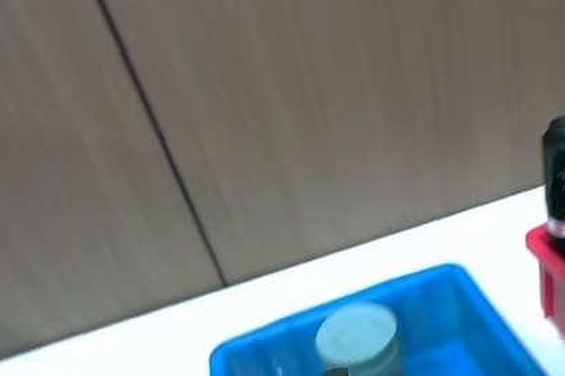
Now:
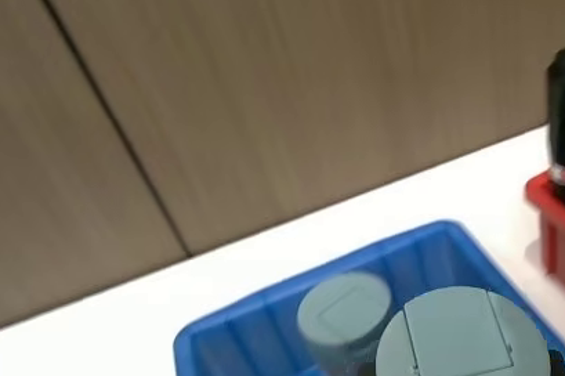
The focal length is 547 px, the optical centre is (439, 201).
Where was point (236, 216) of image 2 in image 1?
[269, 251]
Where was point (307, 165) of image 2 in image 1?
[335, 208]
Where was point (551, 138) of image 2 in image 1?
[547, 195]
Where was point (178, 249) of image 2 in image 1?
[216, 278]
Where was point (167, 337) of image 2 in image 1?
[204, 353]
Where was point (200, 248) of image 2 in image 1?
[235, 278]
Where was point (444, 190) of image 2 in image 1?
[457, 236]
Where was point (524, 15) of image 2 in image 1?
[536, 81]
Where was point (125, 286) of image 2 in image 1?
[166, 309]
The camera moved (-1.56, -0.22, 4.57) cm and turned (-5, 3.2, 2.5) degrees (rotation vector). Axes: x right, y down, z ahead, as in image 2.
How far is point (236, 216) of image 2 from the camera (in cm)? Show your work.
In image 1: (269, 251)
Lens distortion: small
Corrected for the turn = (269, 251) rotated by (5, -3.2, -2.5) degrees = (237, 212)
Disparity in y = 212 - 216 = -4 px, too small to triangulate
Depth by eye ≈ 46.6 cm
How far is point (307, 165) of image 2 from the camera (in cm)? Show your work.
In image 1: (335, 208)
Lens distortion: small
Corrected for the turn = (335, 208) rotated by (5, -3.2, -2.5) degrees = (302, 165)
Disparity in x = 302 - 307 = -5 px, too small to triangulate
Depth by eye ≈ 47.2 cm
